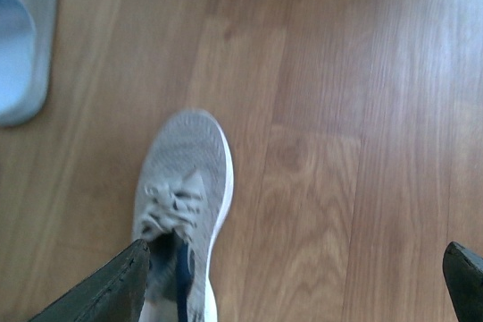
Should you shift left or right to be lined up with the sneaker at pixel (183,204)? -> left
How far does the arm still need to advance before the fingertips are even with the sneaker at pixel (183,204)? Round it. Spell it out. -> seventeen centimetres
